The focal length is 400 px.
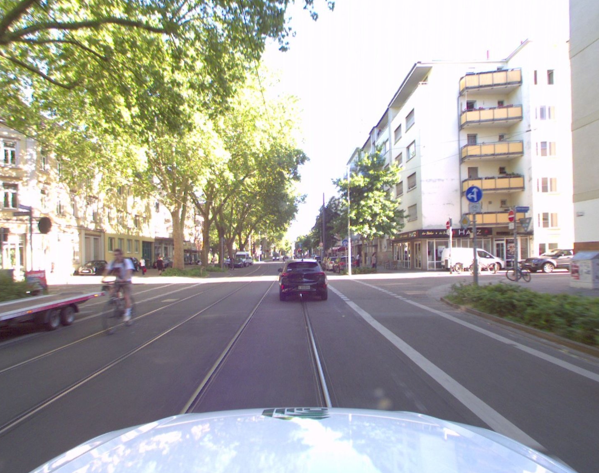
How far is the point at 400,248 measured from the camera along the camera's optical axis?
40670 mm

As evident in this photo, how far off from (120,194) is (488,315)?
161ft

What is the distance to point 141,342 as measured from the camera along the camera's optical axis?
23.9ft

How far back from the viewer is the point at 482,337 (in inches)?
303

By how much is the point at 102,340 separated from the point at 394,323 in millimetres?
6164

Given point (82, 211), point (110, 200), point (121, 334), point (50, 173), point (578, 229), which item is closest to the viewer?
point (121, 334)

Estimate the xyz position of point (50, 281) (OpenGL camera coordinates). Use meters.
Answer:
(-8.37, -1.49, -13.25)

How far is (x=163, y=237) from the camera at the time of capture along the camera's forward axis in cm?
6147

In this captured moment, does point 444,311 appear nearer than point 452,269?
Yes

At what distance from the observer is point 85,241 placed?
4111 cm

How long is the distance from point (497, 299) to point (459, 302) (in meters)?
2.15

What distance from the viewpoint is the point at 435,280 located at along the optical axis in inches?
900

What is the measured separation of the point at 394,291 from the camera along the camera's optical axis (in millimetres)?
16661

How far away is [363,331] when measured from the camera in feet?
26.9

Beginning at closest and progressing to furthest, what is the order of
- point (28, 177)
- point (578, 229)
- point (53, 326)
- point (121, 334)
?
point (121, 334), point (53, 326), point (578, 229), point (28, 177)

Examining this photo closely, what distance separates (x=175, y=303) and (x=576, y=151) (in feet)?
52.4

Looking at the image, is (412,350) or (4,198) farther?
(4,198)

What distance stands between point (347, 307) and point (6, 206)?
31.5 metres

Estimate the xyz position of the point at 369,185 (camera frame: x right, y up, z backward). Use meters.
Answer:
(5.64, 4.01, -33.06)

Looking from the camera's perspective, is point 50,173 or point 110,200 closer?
point 50,173

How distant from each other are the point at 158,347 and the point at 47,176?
34.8m

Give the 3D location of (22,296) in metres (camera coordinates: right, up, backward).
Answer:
(-8.53, -1.82, -12.11)

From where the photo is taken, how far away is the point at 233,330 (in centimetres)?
844
